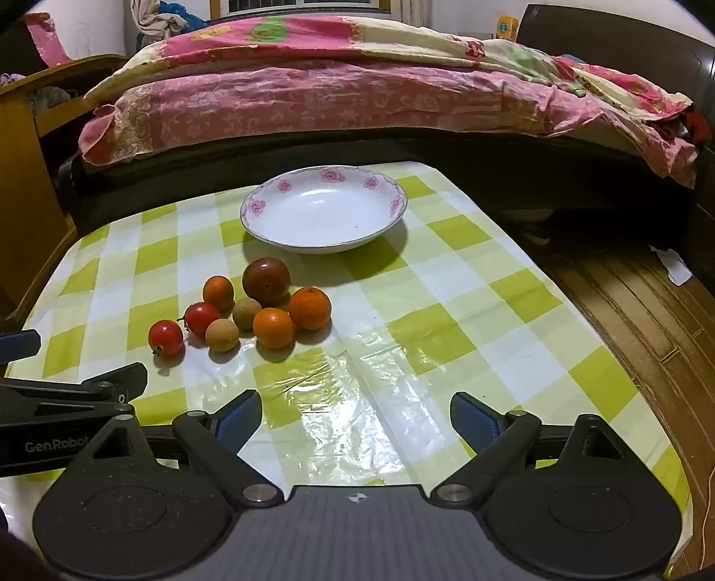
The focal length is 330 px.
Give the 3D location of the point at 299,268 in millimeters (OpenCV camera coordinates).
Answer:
(-59, -46, 320)

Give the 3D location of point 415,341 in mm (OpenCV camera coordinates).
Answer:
(44, 20, 258)

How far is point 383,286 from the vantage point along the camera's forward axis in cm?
30.1

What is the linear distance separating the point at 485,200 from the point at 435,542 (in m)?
0.623

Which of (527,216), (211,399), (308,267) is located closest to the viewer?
(211,399)

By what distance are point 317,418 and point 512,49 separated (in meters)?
0.813

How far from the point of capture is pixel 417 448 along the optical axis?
7.76 inches

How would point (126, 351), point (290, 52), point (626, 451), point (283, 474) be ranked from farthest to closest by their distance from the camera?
point (290, 52), point (126, 351), point (283, 474), point (626, 451)

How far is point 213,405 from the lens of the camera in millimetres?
215

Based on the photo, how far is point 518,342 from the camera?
252 mm

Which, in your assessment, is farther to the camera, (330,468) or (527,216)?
(527,216)

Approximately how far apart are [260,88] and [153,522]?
0.488 meters

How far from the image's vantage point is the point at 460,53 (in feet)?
1.422

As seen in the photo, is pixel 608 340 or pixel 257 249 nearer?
pixel 257 249

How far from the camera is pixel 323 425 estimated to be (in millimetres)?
210

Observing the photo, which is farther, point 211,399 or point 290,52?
point 290,52

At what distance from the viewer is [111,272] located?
1.018 feet

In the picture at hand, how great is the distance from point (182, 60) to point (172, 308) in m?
0.384

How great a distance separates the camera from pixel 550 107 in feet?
1.507

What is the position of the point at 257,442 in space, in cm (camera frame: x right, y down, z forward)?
(-6.7, 8.4, 19.9)

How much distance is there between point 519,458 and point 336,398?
16.7cm

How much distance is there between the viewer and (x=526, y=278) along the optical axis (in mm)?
302

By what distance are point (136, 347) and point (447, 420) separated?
0.866ft
